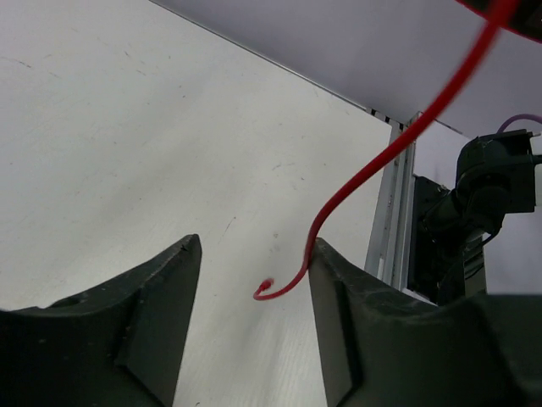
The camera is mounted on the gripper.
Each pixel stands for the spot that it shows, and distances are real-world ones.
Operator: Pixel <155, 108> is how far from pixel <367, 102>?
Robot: Approximately 41 centimetres
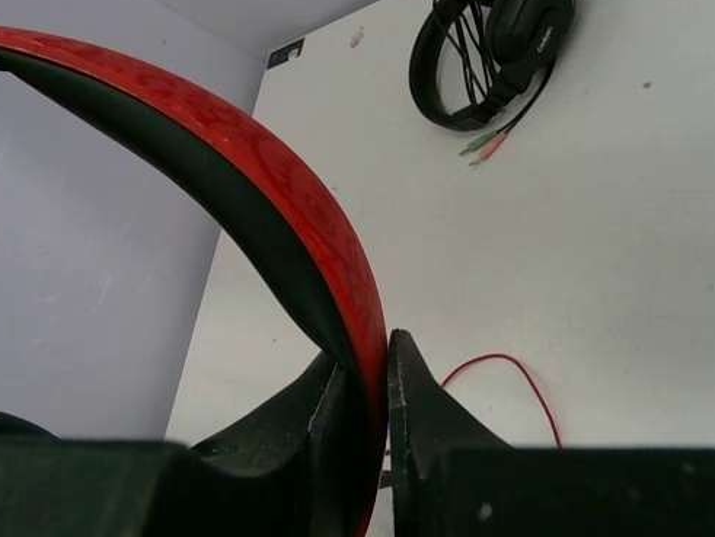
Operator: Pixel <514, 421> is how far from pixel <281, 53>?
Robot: Approximately 78 centimetres
